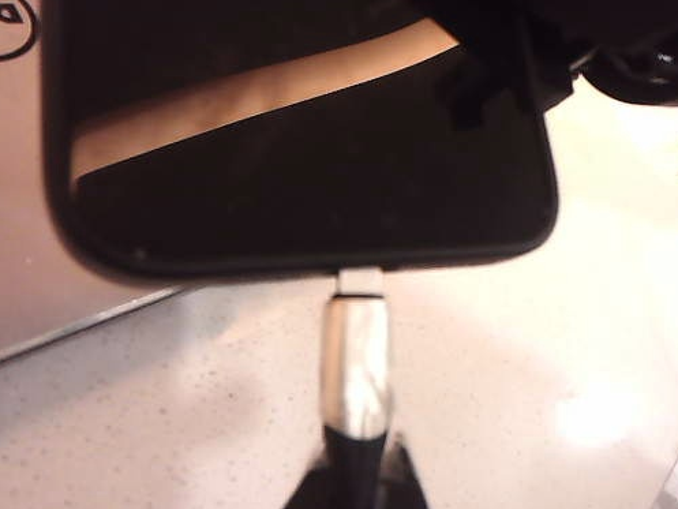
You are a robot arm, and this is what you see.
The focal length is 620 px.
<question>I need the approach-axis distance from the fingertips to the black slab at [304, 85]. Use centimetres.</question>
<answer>2.7</answer>
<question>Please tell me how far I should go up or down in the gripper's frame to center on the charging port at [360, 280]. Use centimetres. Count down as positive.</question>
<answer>-2.6</answer>
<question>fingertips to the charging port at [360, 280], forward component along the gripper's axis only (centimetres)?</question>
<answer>1.0</answer>
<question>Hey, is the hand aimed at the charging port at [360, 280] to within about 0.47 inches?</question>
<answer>Nope</answer>
